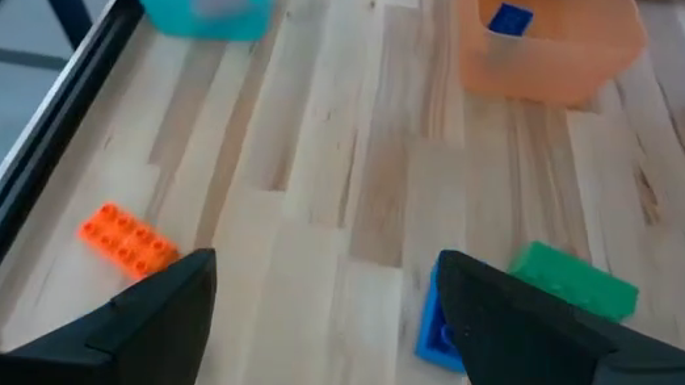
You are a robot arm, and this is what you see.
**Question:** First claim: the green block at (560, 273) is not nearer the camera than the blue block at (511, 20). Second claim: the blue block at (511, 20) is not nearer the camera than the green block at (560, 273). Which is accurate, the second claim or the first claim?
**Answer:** the second claim

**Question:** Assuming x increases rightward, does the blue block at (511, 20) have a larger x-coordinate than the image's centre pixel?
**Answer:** yes

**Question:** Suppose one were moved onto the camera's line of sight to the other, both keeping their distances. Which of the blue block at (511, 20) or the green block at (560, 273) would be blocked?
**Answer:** the blue block

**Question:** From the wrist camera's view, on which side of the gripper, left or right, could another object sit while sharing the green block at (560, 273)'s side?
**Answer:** right

